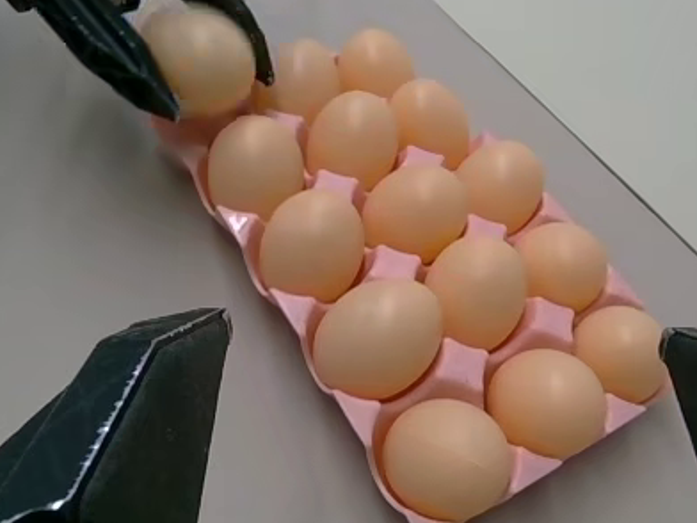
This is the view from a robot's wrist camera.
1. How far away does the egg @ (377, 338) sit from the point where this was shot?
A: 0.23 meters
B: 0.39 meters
A
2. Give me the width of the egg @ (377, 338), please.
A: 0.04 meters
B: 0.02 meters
A
